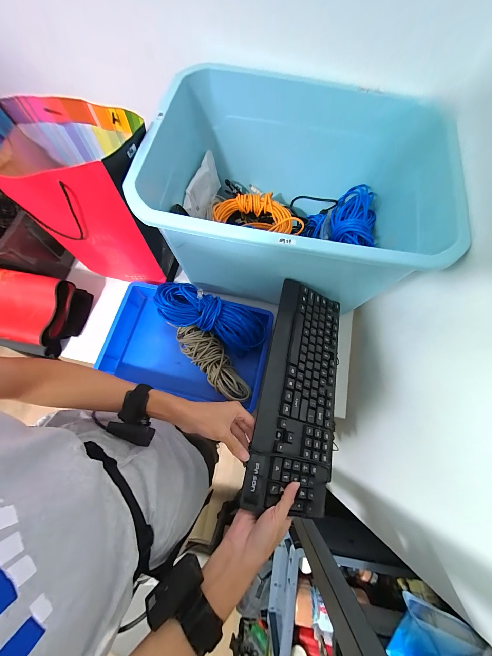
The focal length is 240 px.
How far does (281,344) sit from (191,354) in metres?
0.292

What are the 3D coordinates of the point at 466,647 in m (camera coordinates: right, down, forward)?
(0.266, 0.386, 0.287)

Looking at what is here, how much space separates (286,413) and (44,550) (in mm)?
334

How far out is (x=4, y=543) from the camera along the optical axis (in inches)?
6.81

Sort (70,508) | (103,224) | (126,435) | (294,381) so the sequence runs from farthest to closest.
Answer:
(103,224), (294,381), (126,435), (70,508)

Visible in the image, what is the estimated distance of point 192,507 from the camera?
1.424 ft

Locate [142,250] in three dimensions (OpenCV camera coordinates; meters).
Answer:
(-0.269, -0.199, 0.614)

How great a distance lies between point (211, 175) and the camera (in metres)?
0.713

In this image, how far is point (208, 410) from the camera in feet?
1.271

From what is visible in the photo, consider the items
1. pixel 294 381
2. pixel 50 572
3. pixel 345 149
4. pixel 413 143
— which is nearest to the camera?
pixel 50 572

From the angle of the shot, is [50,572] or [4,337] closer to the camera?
[50,572]

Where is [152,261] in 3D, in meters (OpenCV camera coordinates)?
(-0.256, -0.183, 0.653)

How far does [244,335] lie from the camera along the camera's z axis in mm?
648

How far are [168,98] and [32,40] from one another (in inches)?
18.75

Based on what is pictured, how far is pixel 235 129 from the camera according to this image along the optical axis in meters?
0.659

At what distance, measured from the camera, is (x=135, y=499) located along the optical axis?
1.163ft

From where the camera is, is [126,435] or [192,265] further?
[192,265]

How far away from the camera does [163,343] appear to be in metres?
0.727

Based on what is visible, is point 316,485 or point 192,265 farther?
point 192,265

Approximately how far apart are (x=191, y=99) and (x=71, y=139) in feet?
0.934

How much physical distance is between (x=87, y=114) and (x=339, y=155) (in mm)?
638

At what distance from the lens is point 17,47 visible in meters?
0.634

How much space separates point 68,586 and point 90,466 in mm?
117
